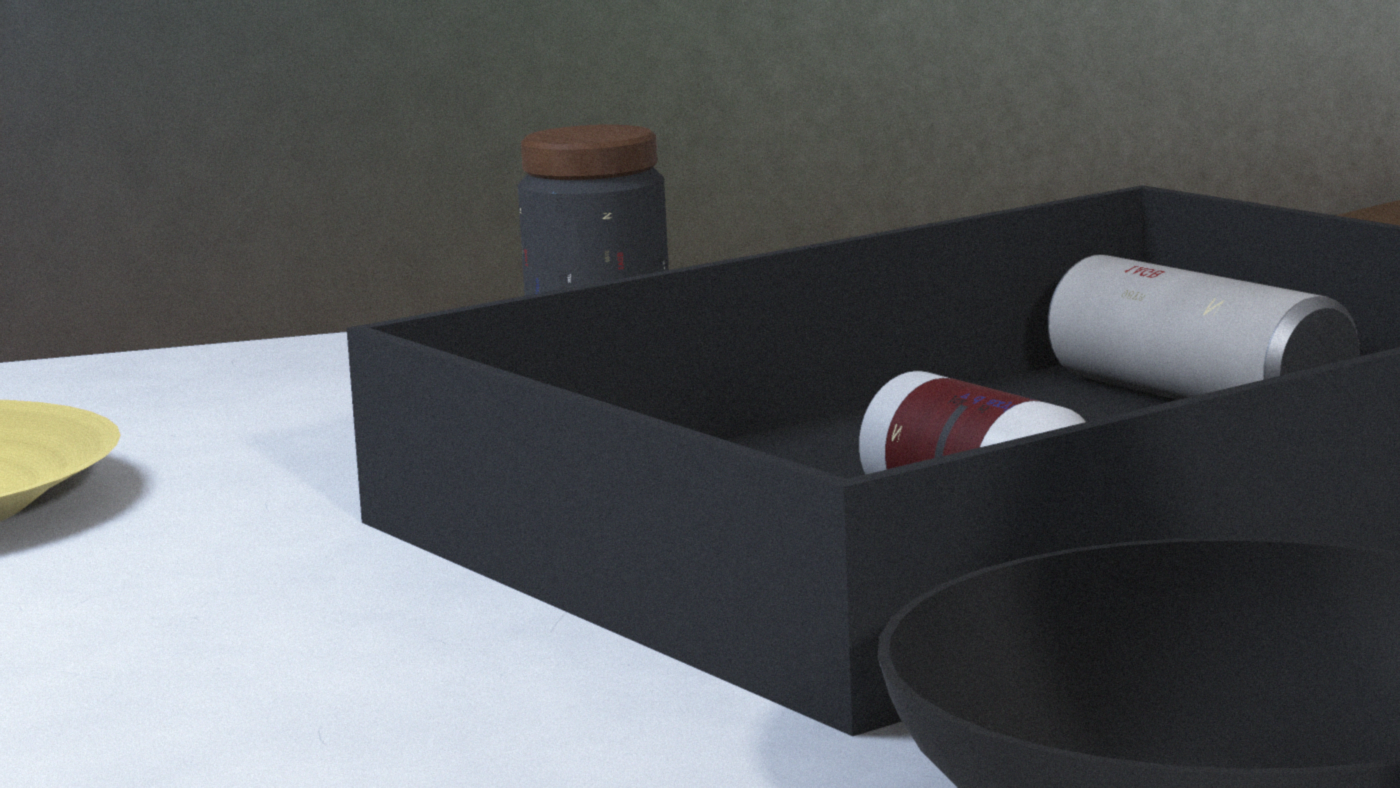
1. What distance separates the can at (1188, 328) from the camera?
112.3 centimetres
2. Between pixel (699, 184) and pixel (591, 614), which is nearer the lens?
pixel (591, 614)
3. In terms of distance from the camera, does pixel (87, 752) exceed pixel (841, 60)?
no
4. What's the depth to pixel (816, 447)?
111.6 centimetres
